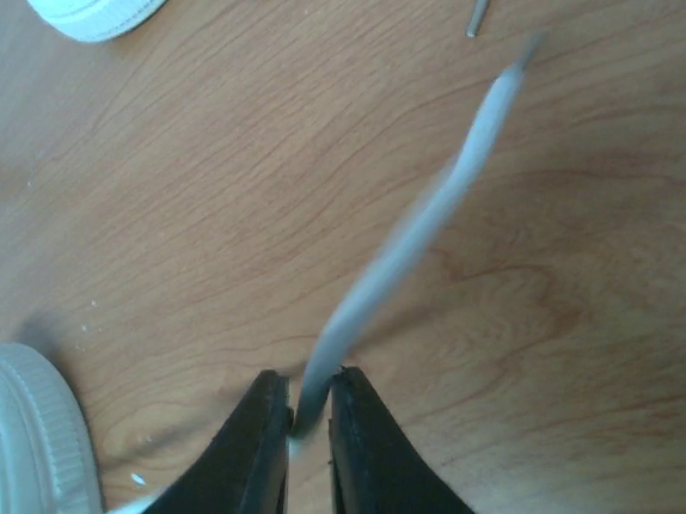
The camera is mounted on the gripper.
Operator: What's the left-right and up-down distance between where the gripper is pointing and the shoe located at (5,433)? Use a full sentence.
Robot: The gripper is lined up with the shoe located at (5,433) once it moves 6 inches to the left and 4 inches down.
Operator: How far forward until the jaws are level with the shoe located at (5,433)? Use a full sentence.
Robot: Only counting the approach direction, the shoe located at (5,433) is forward of the fingertip plane by 3 inches.
